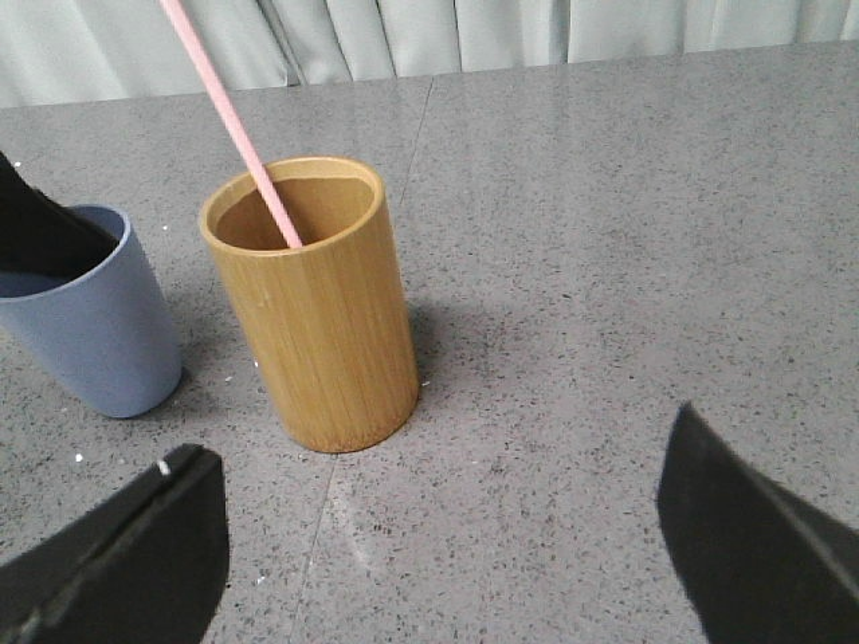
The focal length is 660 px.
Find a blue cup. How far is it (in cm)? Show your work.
Location: (99, 329)
Edge pixels: (46, 367), (152, 275)
Span in the image = √((152 - 46)² + (367 - 275)²) = 140 px
Physical span ≈ 7.1 cm
Distance = focal length · physical span / span in the image = 660 · 7.1 / 140 = 33.5 cm
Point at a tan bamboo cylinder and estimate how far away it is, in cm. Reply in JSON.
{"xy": [320, 307], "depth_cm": 28.1}
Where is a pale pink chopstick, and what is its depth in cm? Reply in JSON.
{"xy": [210, 79], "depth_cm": 29.6}
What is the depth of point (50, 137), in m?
0.706
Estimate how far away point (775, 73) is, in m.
0.603
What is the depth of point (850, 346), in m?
0.357
